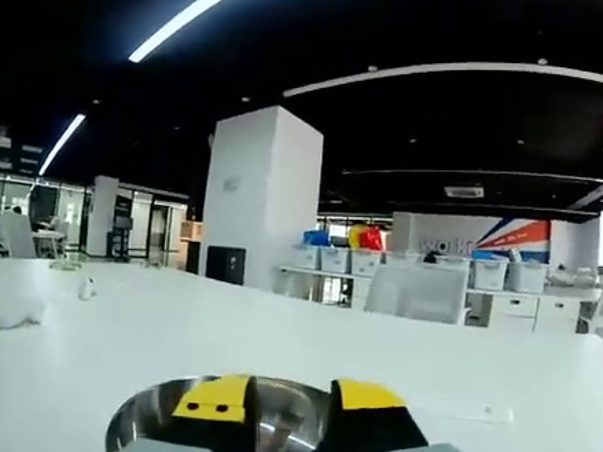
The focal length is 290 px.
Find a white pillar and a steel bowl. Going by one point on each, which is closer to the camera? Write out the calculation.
White pillar: at (267, 155), depth ≈ 307.2 cm
Steel bowl: at (290, 419), depth ≈ 21.3 cm
Compare the depths: 21.3 < 307.2
Answer: steel bowl
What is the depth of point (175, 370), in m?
0.419
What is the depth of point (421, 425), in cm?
30.2
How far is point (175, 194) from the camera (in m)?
5.611
